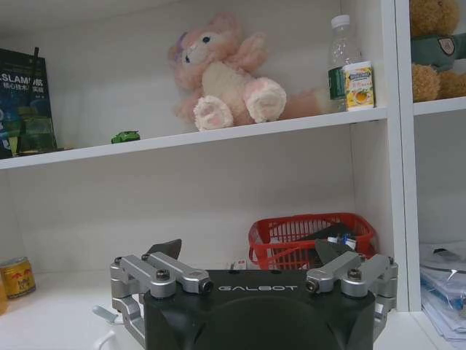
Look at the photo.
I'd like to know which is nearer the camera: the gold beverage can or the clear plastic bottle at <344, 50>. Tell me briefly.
The clear plastic bottle is closest.
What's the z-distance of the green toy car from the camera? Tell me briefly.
It's about 571 mm away.
